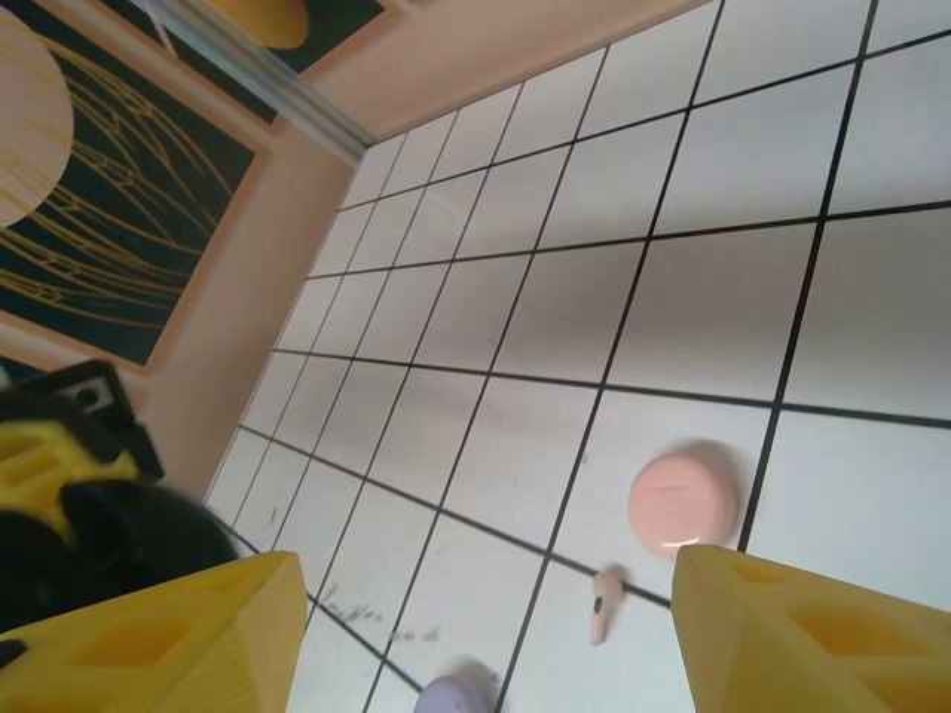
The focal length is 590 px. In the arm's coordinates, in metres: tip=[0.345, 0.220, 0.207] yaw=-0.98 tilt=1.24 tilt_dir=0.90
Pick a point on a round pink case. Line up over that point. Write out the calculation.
Round pink case: at (682, 498)
Going straight down, the gripper lands at: (855, 705)
Offset right in the picture ≈ -0.034 m
Offset up in the picture ≈ 0.082 m
Picture right, in the arm's axes = (cos(yaw), sin(yaw)) = (cos(-0.98), sin(-0.98)) = (0.557, -0.830)
Picture up, in the arm's axes = (-sin(yaw), cos(yaw)) = (0.830, 0.557)
Move = offset right × picture right + offset up × picture up = -0.034 × (0.557, -0.830) + 0.082 × (0.830, 0.557) = (0.049, 0.074) m
Target = tip + move = (0.345, 0.220) + (0.049, 0.074) = (0.394, 0.294) m
Distance to move = √(0.049² + 0.074²) = 0.089 m
Already lined up (within 0.02 m)? 0.089 ≥ 0.02, so no
